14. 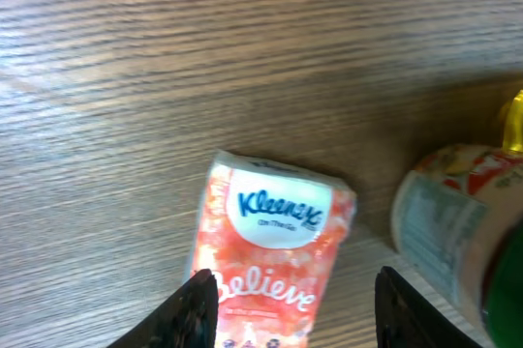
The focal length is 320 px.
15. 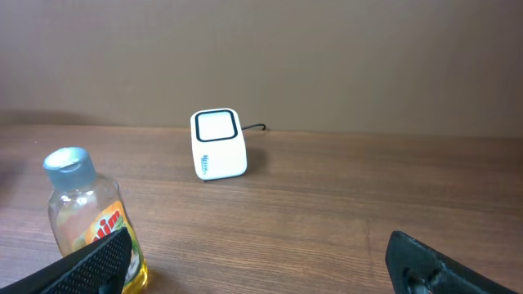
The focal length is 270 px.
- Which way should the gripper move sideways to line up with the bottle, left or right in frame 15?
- Left
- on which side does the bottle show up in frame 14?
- Right
